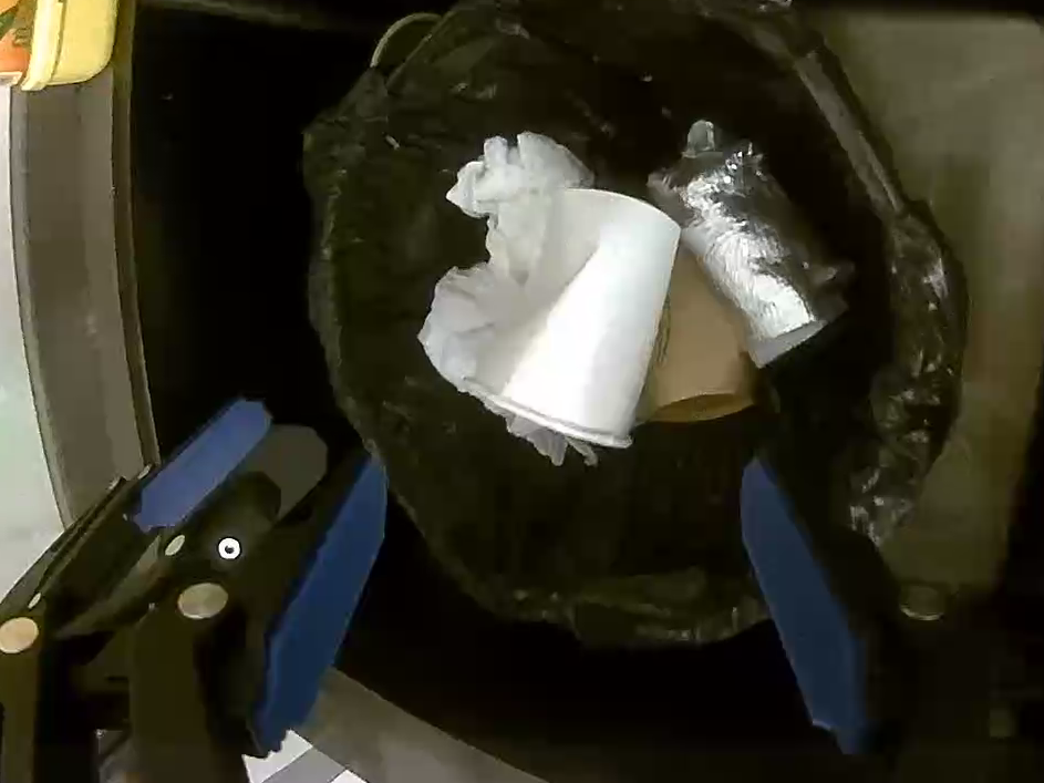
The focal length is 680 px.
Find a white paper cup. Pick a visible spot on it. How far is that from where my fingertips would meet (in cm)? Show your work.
Where the fingertips would meet: pixel (562, 489), depth ~ 12.9 cm
White paper cup: pixel (567, 369), depth ~ 24.2 cm
Forward = object depth - fingertip depth = 24.2 - 12.9 = 11.3 cm
Right of the fingertips ~ 0.3 cm
Down from the fingertips ~ -1.3 cm
Straight-line distance = sqrt(forward**2 + right**2 + down**2) = sqrt(11.3**2 + 0.3**2 + (-1.3)**2) = 11.4 cm
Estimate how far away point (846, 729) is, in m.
0.06
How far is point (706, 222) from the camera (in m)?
0.27
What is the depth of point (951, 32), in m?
0.25
